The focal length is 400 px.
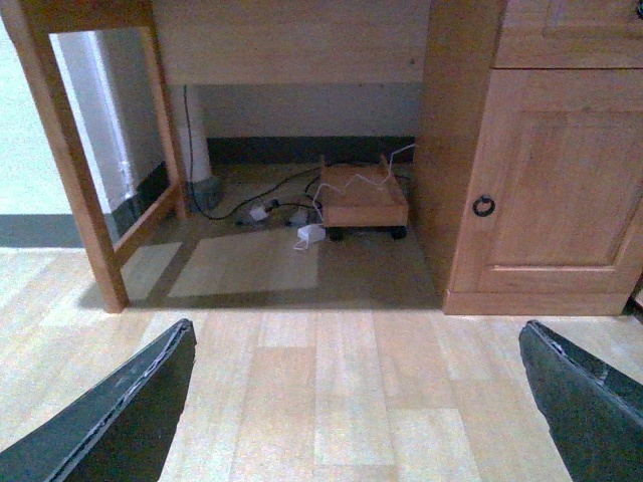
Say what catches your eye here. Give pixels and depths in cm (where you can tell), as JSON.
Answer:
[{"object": "dark ring handle", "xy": [483, 206]}, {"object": "cupboard door", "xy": [548, 181], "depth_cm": 76.5}]

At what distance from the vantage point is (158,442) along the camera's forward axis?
0.272ft

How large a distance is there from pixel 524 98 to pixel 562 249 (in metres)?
0.344

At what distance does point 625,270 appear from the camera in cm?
86.6

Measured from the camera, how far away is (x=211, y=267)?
1.107 metres

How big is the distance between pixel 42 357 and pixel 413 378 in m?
0.749

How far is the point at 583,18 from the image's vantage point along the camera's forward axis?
0.625 m

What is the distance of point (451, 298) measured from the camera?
91.1 centimetres

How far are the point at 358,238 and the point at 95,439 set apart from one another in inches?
47.57

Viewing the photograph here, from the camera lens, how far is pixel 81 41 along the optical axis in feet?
3.180

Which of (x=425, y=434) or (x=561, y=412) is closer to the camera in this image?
(x=561, y=412)

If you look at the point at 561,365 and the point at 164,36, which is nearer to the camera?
the point at 561,365

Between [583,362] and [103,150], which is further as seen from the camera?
[103,150]

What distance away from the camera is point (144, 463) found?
7.8 centimetres

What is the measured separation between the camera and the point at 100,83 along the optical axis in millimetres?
1048

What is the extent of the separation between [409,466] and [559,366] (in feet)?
2.077

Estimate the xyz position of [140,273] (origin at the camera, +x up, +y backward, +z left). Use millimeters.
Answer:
(-75, -1074, 490)

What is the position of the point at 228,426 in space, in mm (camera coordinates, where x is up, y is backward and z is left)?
(-312, -686, 161)
